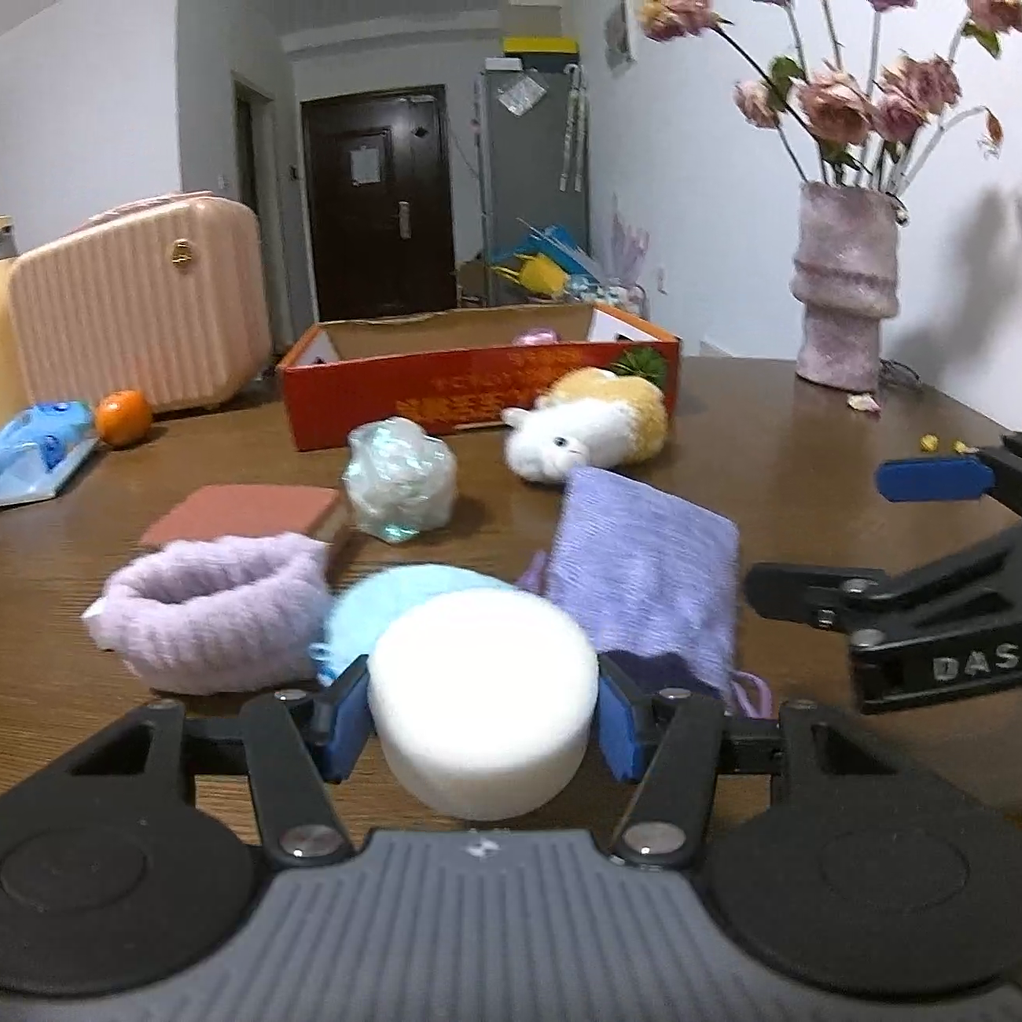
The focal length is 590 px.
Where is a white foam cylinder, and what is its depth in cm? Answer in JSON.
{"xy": [481, 679], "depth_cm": 13.0}
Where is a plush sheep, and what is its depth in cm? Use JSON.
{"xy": [604, 420], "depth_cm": 36.8}
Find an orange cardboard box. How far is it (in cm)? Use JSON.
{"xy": [446, 370], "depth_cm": 44.4}
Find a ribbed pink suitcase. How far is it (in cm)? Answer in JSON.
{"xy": [149, 299], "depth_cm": 51.4}
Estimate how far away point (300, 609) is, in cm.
21.1
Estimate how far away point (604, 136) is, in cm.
224.9
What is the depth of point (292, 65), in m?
3.504
